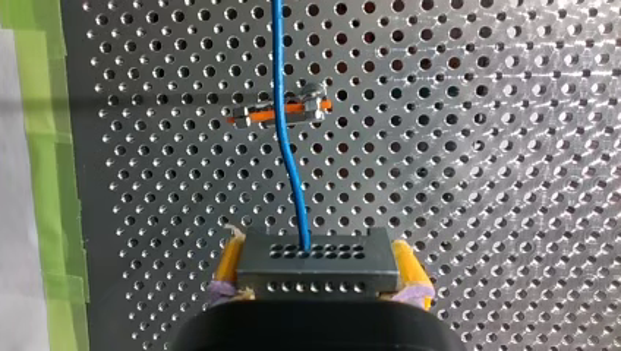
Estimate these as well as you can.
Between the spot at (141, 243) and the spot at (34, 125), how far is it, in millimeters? Approximately 127 millimeters
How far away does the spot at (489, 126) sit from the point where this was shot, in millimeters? Approximately 316 millimeters
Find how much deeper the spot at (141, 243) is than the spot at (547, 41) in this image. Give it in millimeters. Approximately 70 millimeters
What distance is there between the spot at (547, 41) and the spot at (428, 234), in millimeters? Approximately 158 millimeters
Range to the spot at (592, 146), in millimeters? Approximately 314 millimeters
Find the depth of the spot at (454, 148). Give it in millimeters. Approximately 325 millimeters
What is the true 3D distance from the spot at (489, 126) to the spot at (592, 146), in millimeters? Approximately 73 millimeters
